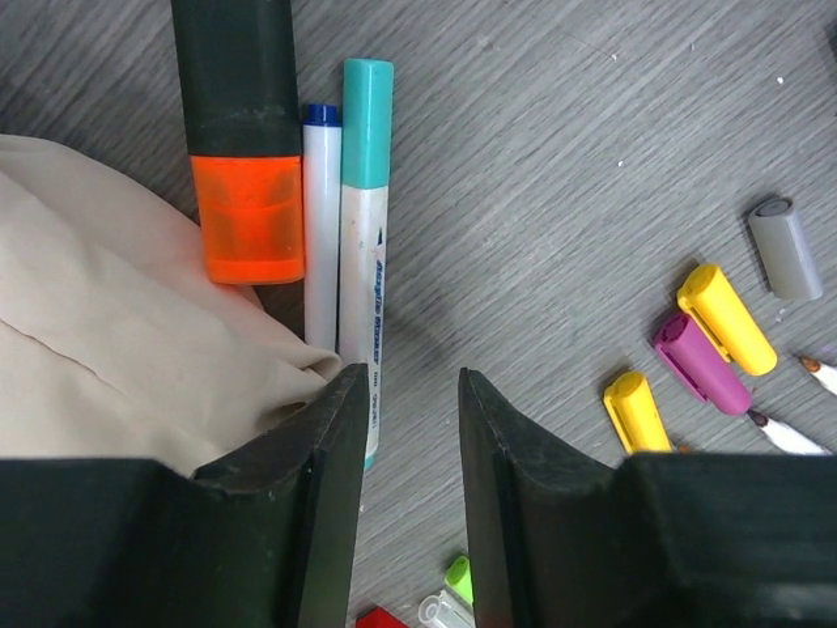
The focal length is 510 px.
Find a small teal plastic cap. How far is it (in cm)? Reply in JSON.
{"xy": [368, 77], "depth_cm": 12.1}
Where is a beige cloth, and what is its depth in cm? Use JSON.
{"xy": [135, 356], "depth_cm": 10.3}
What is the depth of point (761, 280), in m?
0.159
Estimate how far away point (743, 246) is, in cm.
15.4
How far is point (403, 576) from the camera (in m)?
0.204
